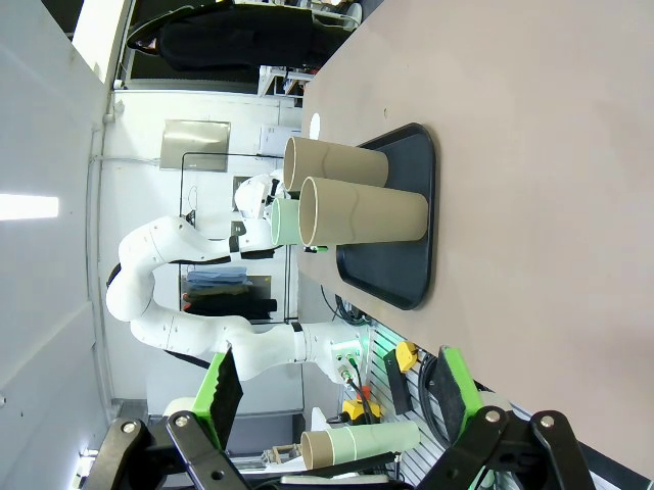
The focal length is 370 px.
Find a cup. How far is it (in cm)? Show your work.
Pixel: (308, 157)
Endpoints: (284, 164), (387, 164)
Apparent size = 387 - 284 = 103 px
Real size ≈ 16.9 cm
Depth = focal length · real size / apparent size = 370 · 16.9 / 103 = 60.7 cm
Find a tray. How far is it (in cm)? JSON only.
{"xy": [391, 271], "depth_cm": 57.6}
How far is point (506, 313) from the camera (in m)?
0.342
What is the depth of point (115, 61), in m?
3.691
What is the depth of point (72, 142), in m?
2.981
